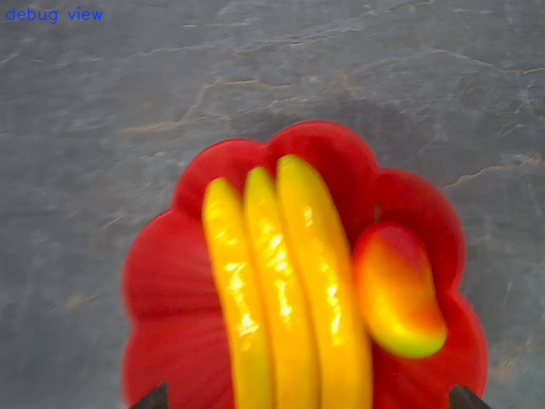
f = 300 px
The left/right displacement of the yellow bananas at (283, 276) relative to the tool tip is 1.5 cm left.
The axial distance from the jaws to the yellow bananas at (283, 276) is 11.2 cm.
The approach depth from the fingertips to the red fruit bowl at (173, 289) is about 14.0 cm.
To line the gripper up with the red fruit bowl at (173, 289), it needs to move 10.8 cm left.
